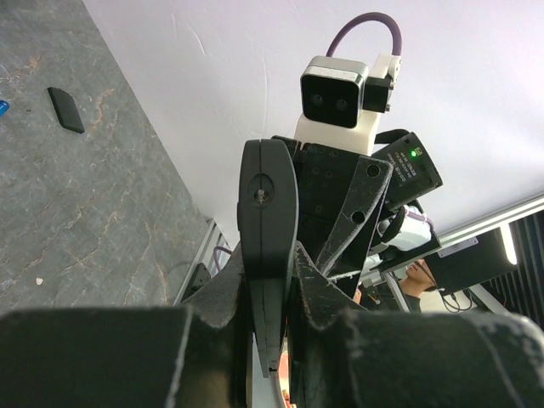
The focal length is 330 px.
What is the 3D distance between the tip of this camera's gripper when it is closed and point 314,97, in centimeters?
13.1

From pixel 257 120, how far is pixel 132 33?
1.015 feet

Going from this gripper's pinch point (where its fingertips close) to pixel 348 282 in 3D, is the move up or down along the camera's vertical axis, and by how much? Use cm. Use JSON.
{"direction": "down", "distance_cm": 3.4}

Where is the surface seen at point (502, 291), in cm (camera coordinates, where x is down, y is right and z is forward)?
(106.3, 274.9, 401.9)

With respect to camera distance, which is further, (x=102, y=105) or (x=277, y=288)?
(x=102, y=105)

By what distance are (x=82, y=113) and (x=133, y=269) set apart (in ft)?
0.778

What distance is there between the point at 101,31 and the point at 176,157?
28.8cm

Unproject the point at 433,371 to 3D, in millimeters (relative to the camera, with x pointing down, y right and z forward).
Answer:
(15, 14, 30)

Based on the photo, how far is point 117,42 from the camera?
2.224 feet

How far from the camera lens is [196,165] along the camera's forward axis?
2.527ft

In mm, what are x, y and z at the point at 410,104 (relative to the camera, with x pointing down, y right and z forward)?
(-224, 300, 744)

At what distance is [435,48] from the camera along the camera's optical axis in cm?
69.8

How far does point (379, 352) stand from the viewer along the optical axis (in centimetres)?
3.1

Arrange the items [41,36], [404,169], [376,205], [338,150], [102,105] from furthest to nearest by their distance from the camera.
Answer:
[102,105] → [41,36] → [404,169] → [338,150] → [376,205]

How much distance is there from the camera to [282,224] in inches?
2.85

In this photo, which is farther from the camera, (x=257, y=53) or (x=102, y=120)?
(x=257, y=53)

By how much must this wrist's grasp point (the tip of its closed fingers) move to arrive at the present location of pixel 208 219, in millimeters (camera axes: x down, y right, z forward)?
(17, -166, 671)

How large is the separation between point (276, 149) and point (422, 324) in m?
0.054

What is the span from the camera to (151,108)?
28.38 inches

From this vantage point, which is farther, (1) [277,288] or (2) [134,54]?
(2) [134,54]

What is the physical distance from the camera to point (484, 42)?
2.255 ft

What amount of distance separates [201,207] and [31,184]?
18.93 inches

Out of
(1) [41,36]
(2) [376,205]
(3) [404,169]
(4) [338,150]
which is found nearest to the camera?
(2) [376,205]

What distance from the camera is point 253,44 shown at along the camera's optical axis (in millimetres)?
698

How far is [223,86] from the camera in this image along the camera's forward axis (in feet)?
2.367

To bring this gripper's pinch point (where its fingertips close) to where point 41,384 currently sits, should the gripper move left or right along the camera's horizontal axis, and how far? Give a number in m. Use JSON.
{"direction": "left", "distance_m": 0.019}
